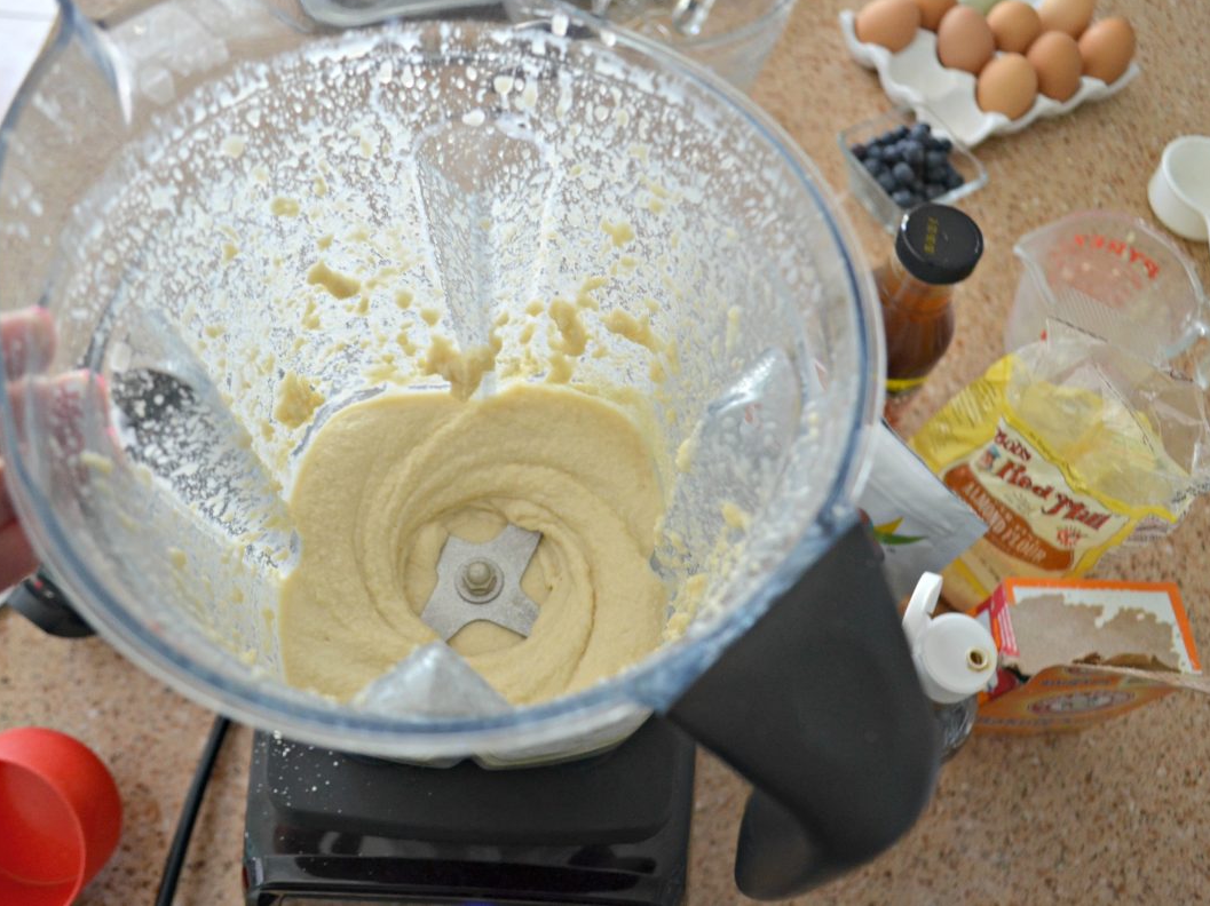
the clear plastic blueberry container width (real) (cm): 9.6
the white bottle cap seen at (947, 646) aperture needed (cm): 3.7
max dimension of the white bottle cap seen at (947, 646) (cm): 6.1
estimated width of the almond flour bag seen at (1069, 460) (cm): 14.1
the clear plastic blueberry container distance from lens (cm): 83.5
